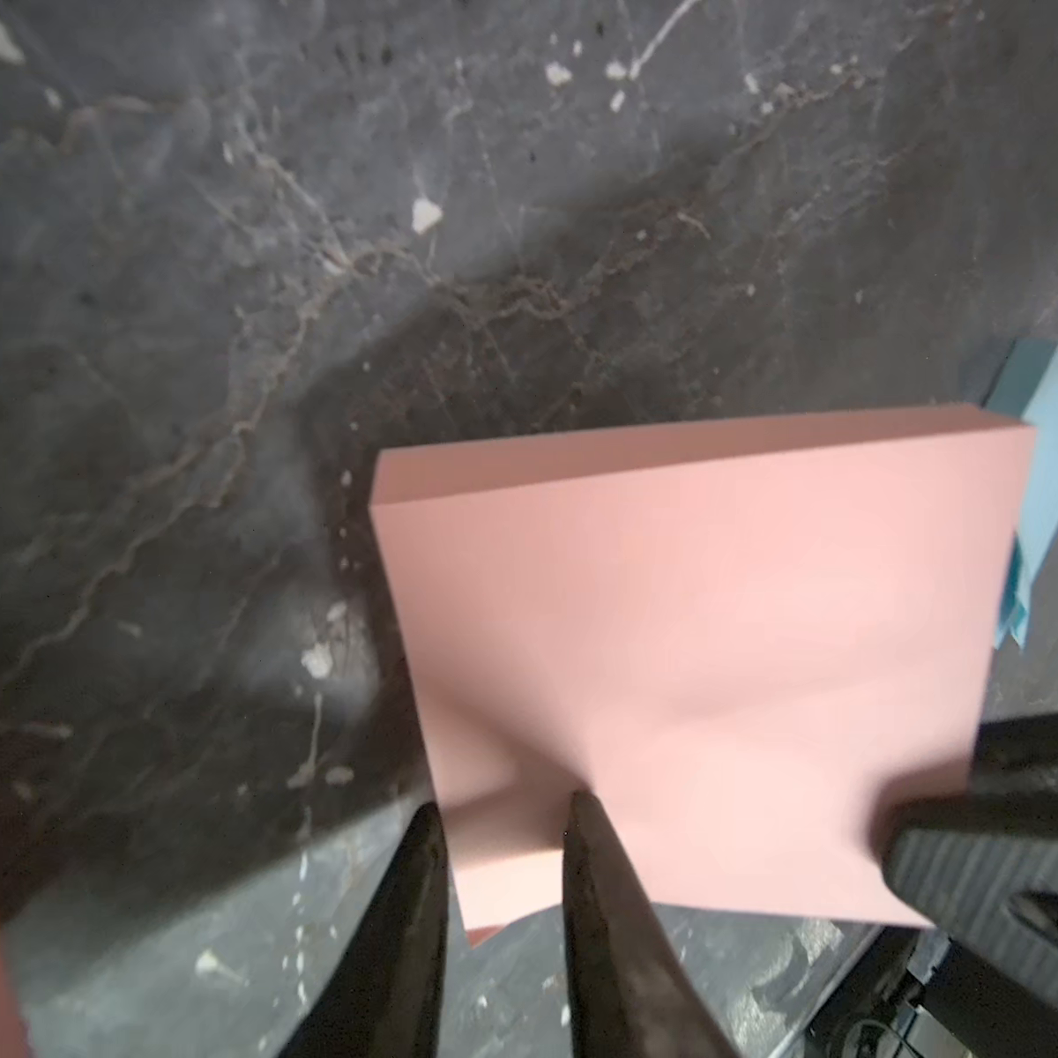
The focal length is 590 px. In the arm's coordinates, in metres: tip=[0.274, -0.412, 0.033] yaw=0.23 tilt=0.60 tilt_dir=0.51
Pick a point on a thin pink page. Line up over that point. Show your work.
Thin pink page: at (718, 714)
Going straight down, the gripper lands at: (508, 840)
Gap right in the image ≈ 0.021 m
Gap up in the image ≈ 0.027 m
Image right, in the arm's axes = (cos(yaw), sin(yaw)) = (cos(0.23), sin(0.23)) = (0.974, 0.228)
Image up, in the arm's axes = (-sin(yaw), cos(yaw)) = (-0.228, 0.974)
Move = gap right · image right + gap up · image up = 0.021 · (0.974, 0.228) + 0.027 · (-0.228, 0.974) = (0.014, 0.031) m
Target = tip + move = (0.274, -0.412) + (0.014, 0.031) = (0.288, -0.381) m
Length of the move = √(0.014² + 0.031²) = 0.034 m
Lined up already (within 0.02 m)? 0.034 ≥ 0.02, so no
